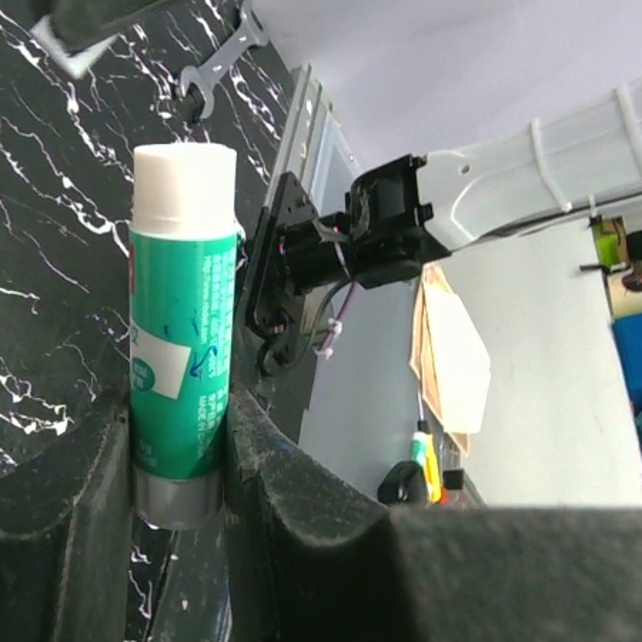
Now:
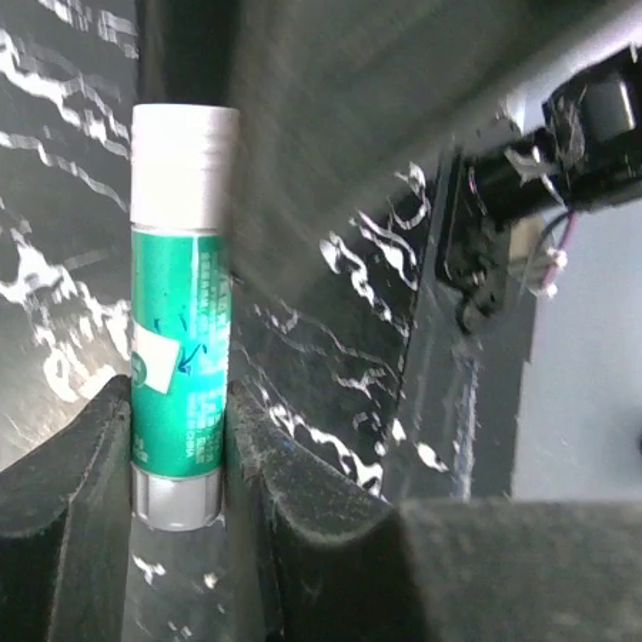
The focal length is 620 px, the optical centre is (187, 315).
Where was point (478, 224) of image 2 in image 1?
[282, 283]
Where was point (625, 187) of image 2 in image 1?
[394, 263]
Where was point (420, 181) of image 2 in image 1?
[242, 237]
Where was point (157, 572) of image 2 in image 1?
out of view
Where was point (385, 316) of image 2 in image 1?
hidden
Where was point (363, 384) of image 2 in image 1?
hidden
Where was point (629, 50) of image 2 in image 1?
[408, 158]
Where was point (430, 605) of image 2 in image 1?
on the gripper
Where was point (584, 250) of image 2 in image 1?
[352, 326]
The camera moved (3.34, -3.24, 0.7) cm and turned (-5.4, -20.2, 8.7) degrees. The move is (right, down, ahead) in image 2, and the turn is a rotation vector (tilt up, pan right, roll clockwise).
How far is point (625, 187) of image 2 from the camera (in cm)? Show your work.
In image 1: (394, 263)
Lens distortion: too large to triangulate
Depth ≈ 39.8 cm
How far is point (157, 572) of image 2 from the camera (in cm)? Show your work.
In image 1: out of view, so can't triangulate
Depth ≈ 29.0 cm
